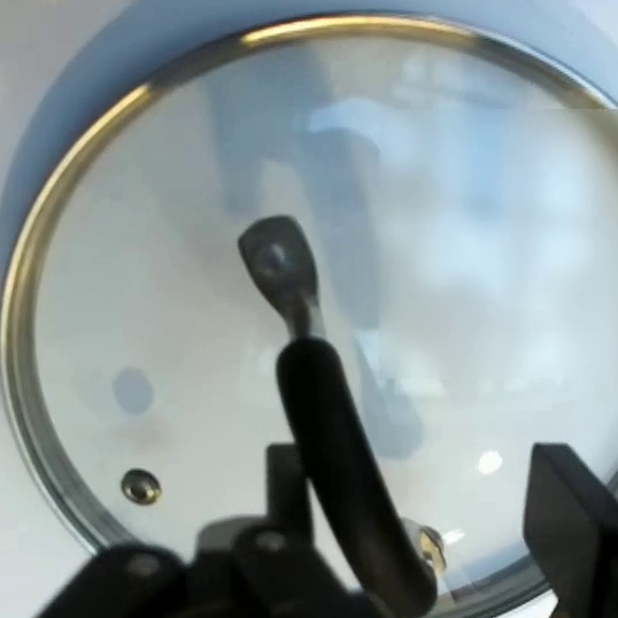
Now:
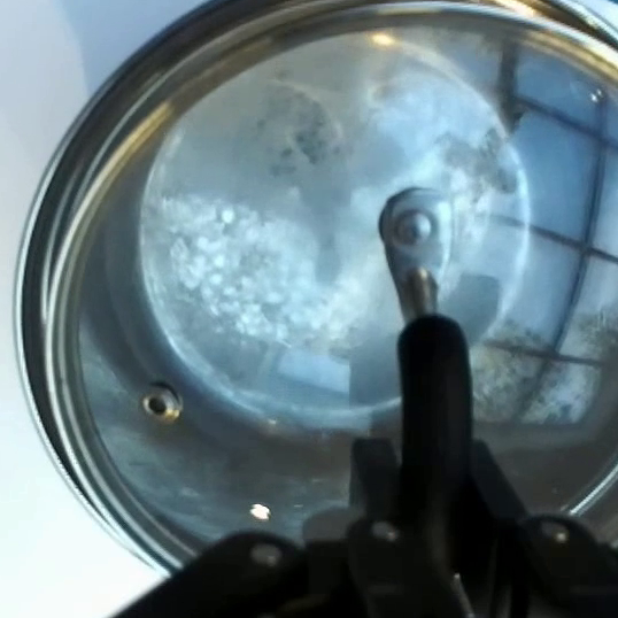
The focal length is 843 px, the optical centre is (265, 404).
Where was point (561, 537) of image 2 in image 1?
on the gripper
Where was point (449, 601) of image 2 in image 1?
on the gripper
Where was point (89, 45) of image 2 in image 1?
out of view
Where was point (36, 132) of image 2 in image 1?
out of view
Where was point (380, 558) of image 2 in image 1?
on the gripper
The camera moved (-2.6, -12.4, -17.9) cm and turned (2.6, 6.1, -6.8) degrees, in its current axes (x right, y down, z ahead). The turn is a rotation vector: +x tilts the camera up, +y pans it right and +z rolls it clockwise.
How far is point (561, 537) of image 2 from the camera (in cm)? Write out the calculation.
In image 1: it moves with the camera, so can't triangulate
Depth ~ 12.7 cm
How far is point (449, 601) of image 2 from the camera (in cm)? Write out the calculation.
In image 1: it moves with the camera, so can't triangulate
Depth ~ 10.3 cm
